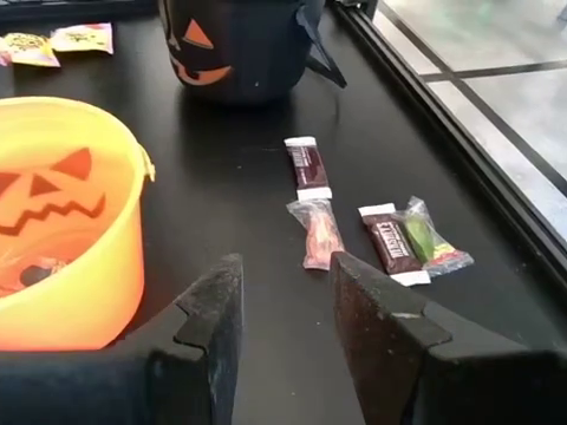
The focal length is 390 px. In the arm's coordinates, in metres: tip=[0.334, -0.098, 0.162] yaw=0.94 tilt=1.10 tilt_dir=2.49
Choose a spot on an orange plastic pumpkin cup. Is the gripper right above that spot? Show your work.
Orange plastic pumpkin cup: at (7, 182)
Going straight down, the gripper lands at: (251, 422)
Error right in the picture ≈ -0.171 m
Error up in the picture ≈ 0.131 m
Picture right, in the arm's axes = (cos(yaw), sin(yaw)) = (cos(0.94), sin(0.94)) = (0.590, 0.808)
Picture up, in the arm's axes = (-sin(yaw), cos(yaw)) = (-0.808, 0.590)
Move = error right × picture right + error up × picture up = -0.171 × (0.590, 0.808) + 0.131 × (-0.808, 0.590) = (-0.207, -0.061) m
Goal = tip + move = (0.334, -0.098) + (-0.207, -0.061) = (0.127, -0.159) m
Length of the move = √((-0.207)² + (-0.061)²) = 0.216 m
Lined up (within 0.02 m)? 0.216 ≥ 0.02, so no
